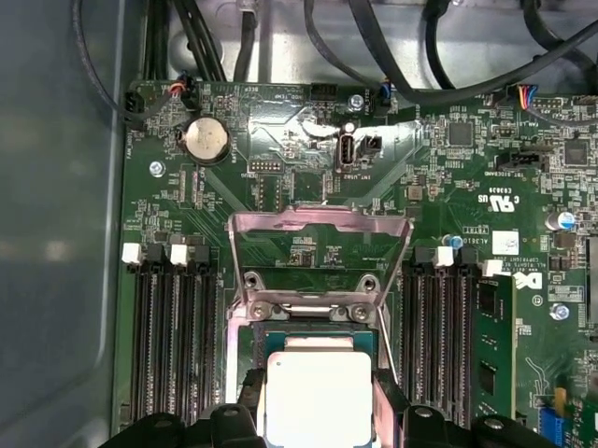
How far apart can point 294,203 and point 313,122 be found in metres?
0.041

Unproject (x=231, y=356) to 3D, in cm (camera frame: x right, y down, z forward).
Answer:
(-3.1, 5.9, 17.1)

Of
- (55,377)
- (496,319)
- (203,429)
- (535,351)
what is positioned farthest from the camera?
(535,351)

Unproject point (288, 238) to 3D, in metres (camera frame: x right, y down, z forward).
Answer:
(-0.005, 0.004, 0.177)

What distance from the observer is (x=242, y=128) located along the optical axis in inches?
7.04

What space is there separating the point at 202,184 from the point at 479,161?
136 millimetres

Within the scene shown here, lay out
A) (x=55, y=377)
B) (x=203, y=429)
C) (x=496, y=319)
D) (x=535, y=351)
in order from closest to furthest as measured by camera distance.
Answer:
(x=203, y=429)
(x=55, y=377)
(x=496, y=319)
(x=535, y=351)

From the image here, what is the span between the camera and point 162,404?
0.556 ft

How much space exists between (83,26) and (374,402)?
0.189 m

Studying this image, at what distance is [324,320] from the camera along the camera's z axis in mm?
166

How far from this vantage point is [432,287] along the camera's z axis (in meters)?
0.173

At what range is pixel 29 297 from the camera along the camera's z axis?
0.386 ft

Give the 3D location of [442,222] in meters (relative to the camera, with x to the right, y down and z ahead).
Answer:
(0.070, -0.003, 0.179)

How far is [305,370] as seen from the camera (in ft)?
0.493

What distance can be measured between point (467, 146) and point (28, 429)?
0.211 m

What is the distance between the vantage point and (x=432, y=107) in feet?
0.596

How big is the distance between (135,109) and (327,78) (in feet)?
0.319

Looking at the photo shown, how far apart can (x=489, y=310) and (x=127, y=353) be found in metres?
0.164

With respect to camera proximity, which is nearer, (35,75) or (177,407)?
(35,75)

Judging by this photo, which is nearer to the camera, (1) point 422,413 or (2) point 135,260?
(1) point 422,413

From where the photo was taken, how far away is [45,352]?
5.00 inches

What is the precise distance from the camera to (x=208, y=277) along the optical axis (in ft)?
0.562
